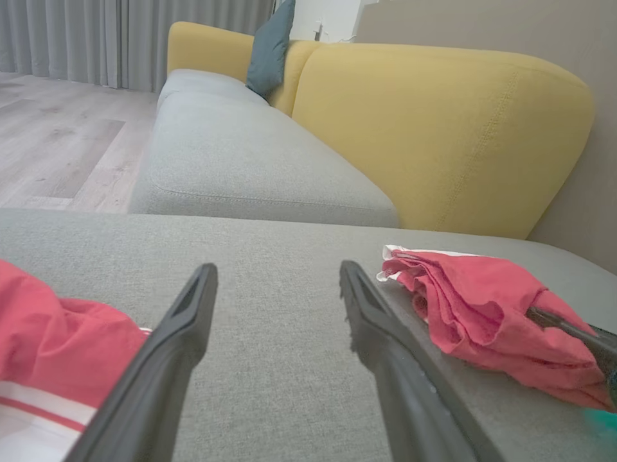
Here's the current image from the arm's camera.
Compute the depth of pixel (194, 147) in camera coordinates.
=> about 0.666 meters
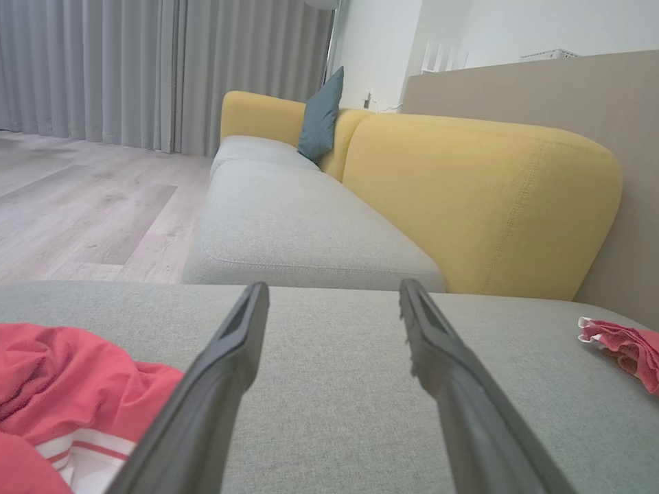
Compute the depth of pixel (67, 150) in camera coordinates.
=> about 2.686 meters
